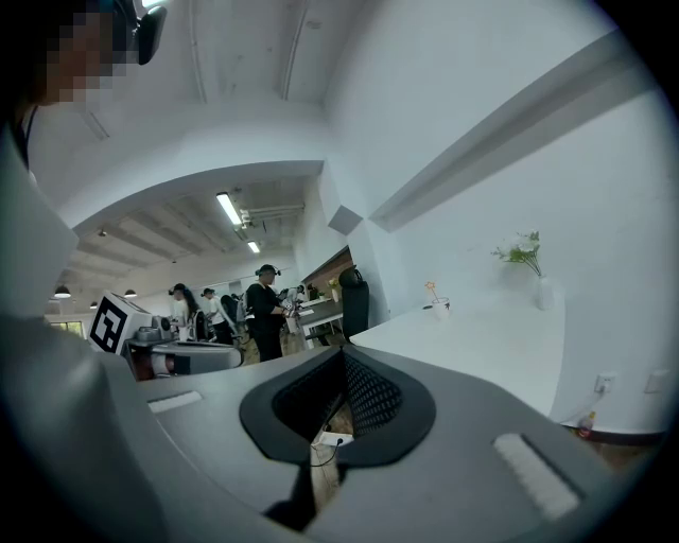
more remote of the cup located at <438, 310> and point <383, 225> ... Point <383, 225>.
depth of point <437, 353> ... 437 millimeters.
point <383, 225> / the cup located at <438, 310> distance ... 811 millimeters.
point <441, 360> distance from lens ... 400 millimeters.
point <448, 326> range from camera ... 585 millimeters.
distance point <441, 360> to point <362, 170> ... 1270 millimeters.
